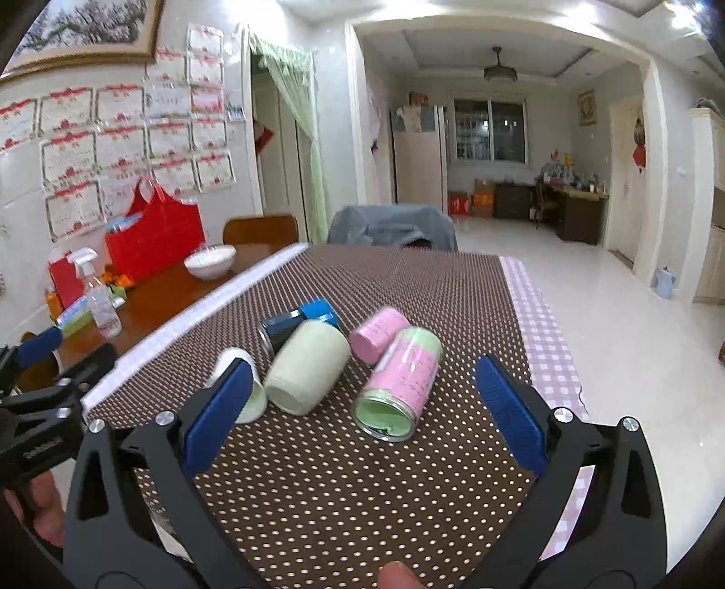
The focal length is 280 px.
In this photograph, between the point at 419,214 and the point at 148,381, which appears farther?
the point at 419,214

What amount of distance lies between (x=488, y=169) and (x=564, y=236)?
1904 millimetres

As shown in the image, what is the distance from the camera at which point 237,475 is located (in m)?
0.22

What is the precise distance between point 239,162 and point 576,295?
272.6 cm

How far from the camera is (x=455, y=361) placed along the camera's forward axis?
14.67 inches

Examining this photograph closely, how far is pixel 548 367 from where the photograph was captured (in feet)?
1.07

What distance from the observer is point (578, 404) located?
0.828 feet

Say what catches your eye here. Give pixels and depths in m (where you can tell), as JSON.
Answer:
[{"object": "white cup", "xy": [253, 399]}, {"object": "pink-and-green cup", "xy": [401, 385], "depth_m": 0.261}]

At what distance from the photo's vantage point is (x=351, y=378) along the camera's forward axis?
0.36 meters

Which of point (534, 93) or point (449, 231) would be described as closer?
point (449, 231)

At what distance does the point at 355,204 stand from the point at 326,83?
1.22 meters

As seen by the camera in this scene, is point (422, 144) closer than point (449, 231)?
No

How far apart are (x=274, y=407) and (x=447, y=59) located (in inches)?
183.25

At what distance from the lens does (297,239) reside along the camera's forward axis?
1.14 metres

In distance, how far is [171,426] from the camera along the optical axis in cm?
6.1

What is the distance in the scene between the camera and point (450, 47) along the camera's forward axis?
8.705 feet

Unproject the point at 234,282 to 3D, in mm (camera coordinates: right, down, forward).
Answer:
(-348, 3, 694)

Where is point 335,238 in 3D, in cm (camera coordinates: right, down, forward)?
(-11.8, -17.5, 114.8)
